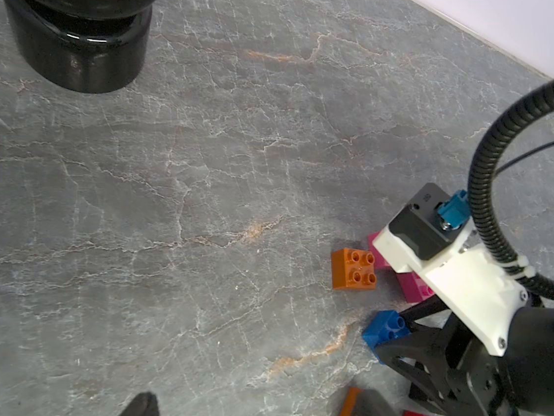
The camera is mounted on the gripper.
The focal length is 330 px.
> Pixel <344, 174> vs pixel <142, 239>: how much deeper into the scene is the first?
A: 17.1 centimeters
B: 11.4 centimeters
B
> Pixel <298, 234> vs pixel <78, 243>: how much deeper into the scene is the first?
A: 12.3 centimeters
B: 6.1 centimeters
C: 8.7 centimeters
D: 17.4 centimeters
C
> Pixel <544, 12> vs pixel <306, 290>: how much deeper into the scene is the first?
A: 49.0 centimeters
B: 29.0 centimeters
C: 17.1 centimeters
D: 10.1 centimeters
B
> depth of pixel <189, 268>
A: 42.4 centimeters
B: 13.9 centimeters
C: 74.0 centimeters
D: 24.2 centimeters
D
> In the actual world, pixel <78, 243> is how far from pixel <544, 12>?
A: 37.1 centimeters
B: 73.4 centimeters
B
